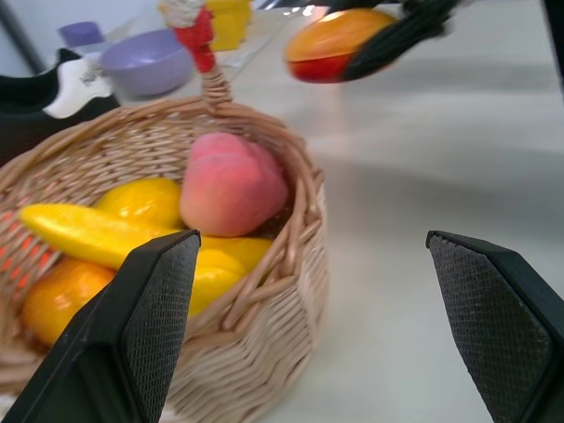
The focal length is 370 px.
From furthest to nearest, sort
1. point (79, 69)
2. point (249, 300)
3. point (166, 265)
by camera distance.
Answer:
point (79, 69) → point (249, 300) → point (166, 265)

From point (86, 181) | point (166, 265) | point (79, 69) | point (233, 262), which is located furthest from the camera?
point (79, 69)

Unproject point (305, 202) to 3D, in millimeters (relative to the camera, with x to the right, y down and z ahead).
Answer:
(10, -4, 166)

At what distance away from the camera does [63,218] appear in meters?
0.204

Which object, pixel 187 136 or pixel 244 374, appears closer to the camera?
pixel 244 374

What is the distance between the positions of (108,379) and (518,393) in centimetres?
7.2

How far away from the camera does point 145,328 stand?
0.220 ft

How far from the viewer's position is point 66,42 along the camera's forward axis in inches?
25.88

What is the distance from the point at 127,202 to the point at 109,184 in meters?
0.034

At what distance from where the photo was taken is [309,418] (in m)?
0.189

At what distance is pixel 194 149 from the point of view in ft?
0.768

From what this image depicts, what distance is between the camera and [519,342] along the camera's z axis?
65 mm

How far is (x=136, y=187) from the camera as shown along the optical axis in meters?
0.252

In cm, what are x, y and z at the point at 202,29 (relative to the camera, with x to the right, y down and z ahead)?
(-4.4, -10.0, 20.2)

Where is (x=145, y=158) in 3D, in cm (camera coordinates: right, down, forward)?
(-10.0, -3.9, 27.0)

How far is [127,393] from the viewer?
64 millimetres

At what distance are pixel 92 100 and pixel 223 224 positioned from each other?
0.701 ft

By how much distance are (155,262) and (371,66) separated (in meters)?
0.203

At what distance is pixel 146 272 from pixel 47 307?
182 mm

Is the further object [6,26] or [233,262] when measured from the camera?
[6,26]

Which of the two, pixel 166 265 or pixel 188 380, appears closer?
pixel 166 265

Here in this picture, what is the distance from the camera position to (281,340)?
0.569 feet

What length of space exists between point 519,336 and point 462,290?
2.1 centimetres
